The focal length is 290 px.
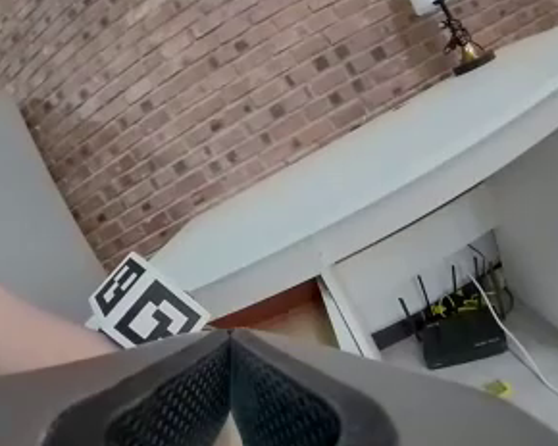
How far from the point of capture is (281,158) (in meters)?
0.92

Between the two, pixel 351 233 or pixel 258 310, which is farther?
pixel 258 310

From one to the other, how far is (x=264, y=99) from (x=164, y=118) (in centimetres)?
33.8

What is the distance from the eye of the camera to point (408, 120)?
587 mm

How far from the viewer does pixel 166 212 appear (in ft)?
3.13

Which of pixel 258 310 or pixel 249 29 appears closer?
pixel 258 310

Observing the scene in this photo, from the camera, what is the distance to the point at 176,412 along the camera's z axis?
0.229 ft

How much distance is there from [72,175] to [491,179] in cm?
141.5

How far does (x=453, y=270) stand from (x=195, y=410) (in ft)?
3.42

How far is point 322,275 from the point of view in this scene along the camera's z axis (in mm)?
413

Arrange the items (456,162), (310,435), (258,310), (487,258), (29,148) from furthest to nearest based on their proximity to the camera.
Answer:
(487,258)
(29,148)
(258,310)
(456,162)
(310,435)

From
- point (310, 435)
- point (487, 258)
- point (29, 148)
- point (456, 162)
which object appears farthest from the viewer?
point (487, 258)

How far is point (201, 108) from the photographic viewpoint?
0.86 meters

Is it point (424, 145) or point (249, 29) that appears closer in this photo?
point (424, 145)

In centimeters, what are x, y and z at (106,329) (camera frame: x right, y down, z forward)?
(-12.7, 8.5, 19.4)

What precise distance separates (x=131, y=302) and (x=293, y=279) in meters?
0.24

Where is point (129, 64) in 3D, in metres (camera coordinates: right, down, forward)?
(-0.494, -0.534, 0.806)

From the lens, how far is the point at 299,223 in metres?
0.37

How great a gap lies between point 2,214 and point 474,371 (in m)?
1.43

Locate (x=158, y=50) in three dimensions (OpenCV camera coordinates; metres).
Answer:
(-0.386, -0.566, 0.799)

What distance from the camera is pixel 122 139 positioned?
878mm

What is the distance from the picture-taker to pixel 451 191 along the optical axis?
0.39 m

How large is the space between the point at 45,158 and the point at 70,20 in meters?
0.55
